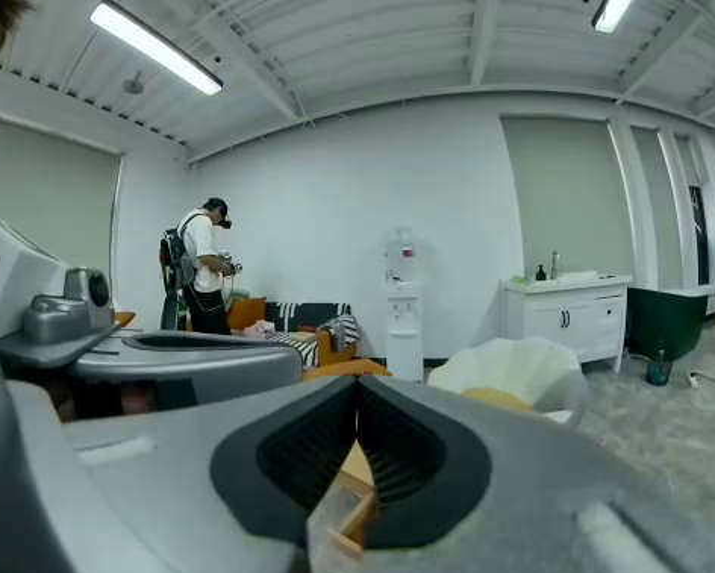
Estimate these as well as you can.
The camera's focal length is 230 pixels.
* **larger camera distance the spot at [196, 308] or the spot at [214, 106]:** spot at [214, 106]
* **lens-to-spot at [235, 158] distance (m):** 2.53
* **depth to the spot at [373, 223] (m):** 2.11
